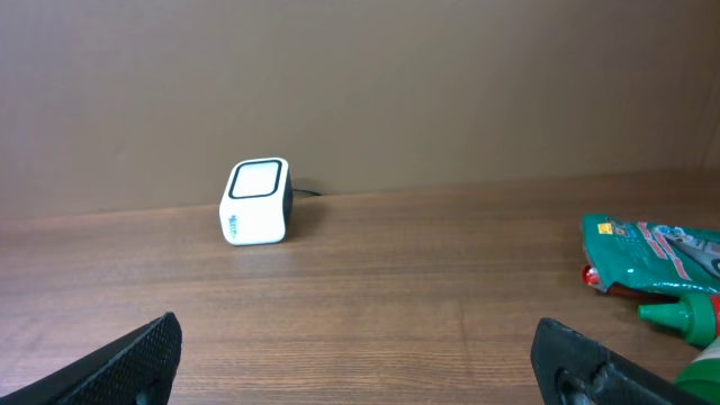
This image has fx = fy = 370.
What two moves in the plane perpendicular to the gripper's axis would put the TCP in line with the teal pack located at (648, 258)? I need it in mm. right by 272 mm, down by 117 mm
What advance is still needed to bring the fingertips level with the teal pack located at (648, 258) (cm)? 21.6 cm
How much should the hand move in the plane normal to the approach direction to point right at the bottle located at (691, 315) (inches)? right by 10.6 in, down by 5.2 in
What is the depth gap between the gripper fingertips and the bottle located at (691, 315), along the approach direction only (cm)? 15.7 cm
